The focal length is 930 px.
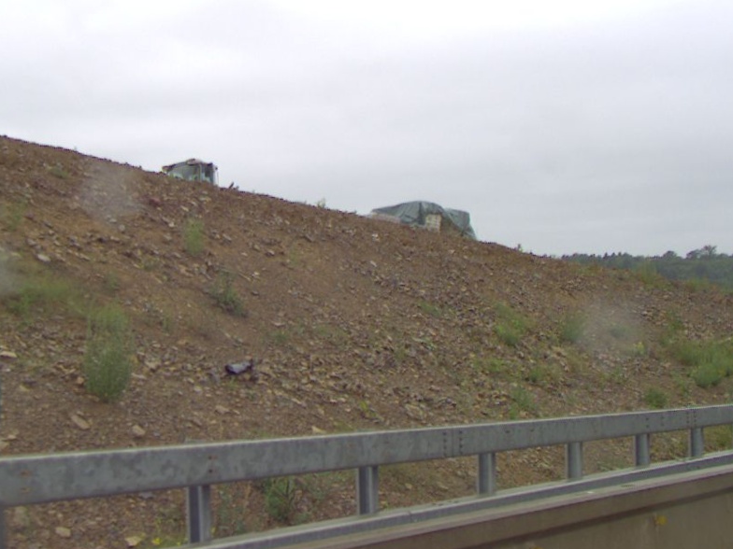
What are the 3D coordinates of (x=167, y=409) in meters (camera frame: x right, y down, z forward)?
(-1.98, 1.29, 9.07)

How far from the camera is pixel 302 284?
1569cm

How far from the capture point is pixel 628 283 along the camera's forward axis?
31.8m

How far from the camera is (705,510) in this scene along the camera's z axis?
6516 millimetres

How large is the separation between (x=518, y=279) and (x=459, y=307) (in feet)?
17.6

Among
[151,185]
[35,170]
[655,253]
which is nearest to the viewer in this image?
[35,170]

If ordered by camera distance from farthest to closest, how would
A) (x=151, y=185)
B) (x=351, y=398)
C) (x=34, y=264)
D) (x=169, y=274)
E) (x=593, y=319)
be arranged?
(x=593, y=319), (x=151, y=185), (x=169, y=274), (x=351, y=398), (x=34, y=264)

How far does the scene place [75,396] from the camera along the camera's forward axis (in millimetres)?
8349

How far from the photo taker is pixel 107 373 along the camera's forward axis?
8476mm

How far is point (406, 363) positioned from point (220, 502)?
711cm

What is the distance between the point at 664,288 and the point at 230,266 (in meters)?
23.8

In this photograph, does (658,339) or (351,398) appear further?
(658,339)

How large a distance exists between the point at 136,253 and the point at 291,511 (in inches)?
242

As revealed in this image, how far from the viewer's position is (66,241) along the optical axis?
12.2 metres

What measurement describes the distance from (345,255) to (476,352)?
3648 mm

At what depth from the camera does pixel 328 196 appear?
73.9 feet

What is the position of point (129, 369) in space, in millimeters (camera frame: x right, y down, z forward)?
(-2514, 955, 9624)

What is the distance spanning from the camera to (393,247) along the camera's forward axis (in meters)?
21.1

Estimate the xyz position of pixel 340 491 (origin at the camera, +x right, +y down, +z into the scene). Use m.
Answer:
(-0.26, 2.05, 9.08)

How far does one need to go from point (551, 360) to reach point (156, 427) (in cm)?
1125

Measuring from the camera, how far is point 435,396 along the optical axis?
12988mm

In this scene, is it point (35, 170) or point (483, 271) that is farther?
point (483, 271)

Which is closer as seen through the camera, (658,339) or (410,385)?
(410,385)
